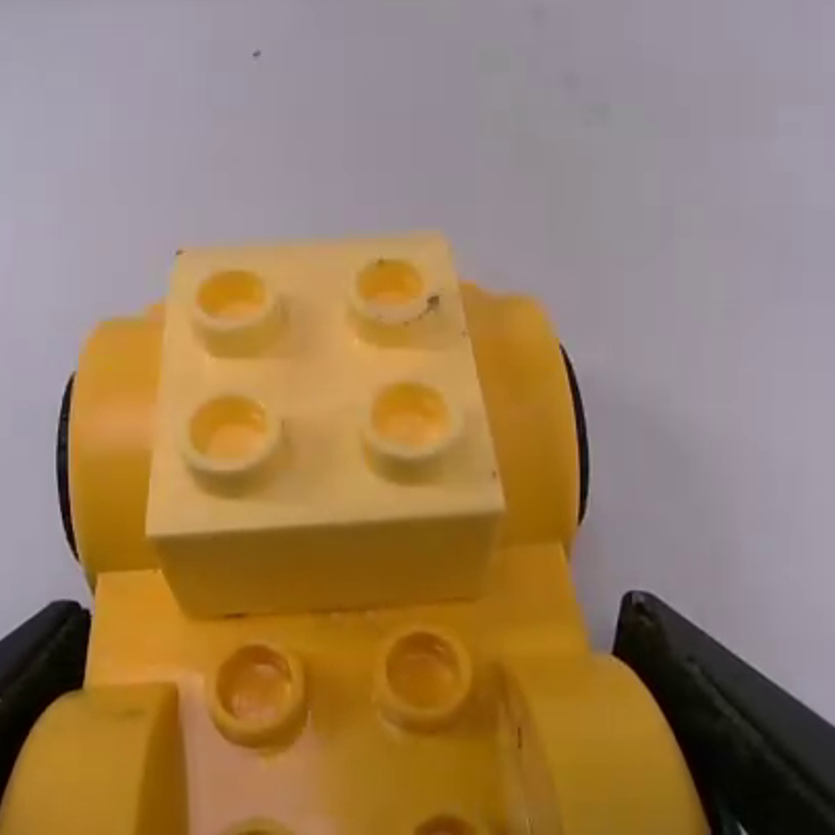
Which side of the black wheel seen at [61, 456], right or left as the camera sees it, would you poke so that it slides farther from the block seen at [328, 473]?
right
Laying a cloth over one half of the frame, right or left, which half leaves the black wheel uncovered?
right
